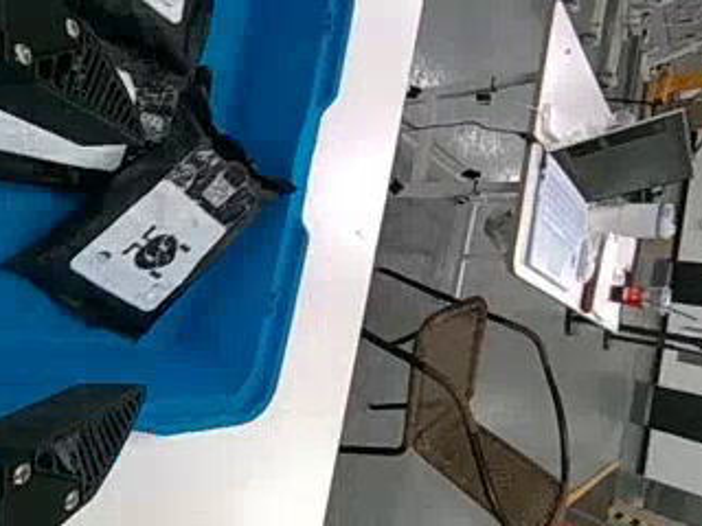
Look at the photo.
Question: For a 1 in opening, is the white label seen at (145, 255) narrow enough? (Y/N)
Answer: N

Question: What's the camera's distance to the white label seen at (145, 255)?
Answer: About 9.8 in

